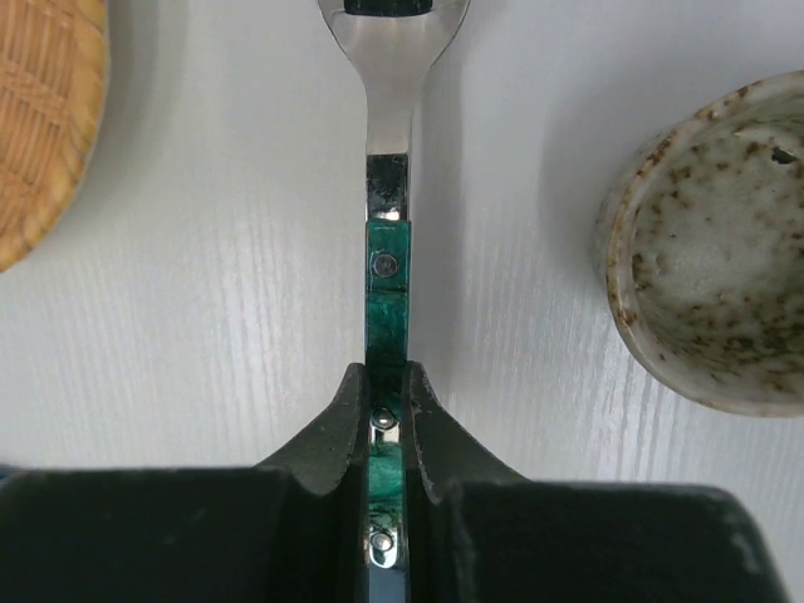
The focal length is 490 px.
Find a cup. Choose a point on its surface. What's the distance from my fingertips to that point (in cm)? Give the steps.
Where the fingertips would meet: pixel (389, 372), depth ≈ 14.9 cm
Cup: pixel (710, 251), depth ≈ 13.3 cm
Forward = object depth - fingertip depth = 13.3 - 14.9 = -1.6 cm
Right of the fingertips ≈ 8.8 cm
Down from the fingertips ≈ -3.5 cm
Total distance = √(forward² + right² + down²) = √((-1.6)² + 8.8² + (-3.5)²) = 9.6 cm
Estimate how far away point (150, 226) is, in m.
0.165
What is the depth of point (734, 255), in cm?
13.2
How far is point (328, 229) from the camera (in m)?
0.155
